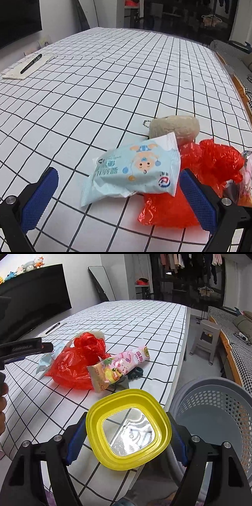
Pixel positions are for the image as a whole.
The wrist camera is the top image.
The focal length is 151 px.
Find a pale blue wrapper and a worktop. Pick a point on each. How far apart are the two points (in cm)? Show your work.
Pale blue wrapper: at (134, 171), depth: about 13.4 cm
Worktop: at (74, 99), depth: about 29.7 cm
Gap in the image plane: about 14.1 cm
Depth gap = 29.7 - 13.4 = 16.3 cm
Straight-line distance = sqrt(gap in the image plane^2 + depth gap^2) = sqrt(14.1^2 + 16.3^2) = 21.6 cm
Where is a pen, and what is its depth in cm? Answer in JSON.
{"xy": [31, 63], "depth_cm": 43.2}
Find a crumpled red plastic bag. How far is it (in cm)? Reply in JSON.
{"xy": [205, 171], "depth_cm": 13.0}
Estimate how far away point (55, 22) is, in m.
1.422
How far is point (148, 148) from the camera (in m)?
0.149
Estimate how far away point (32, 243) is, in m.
0.115
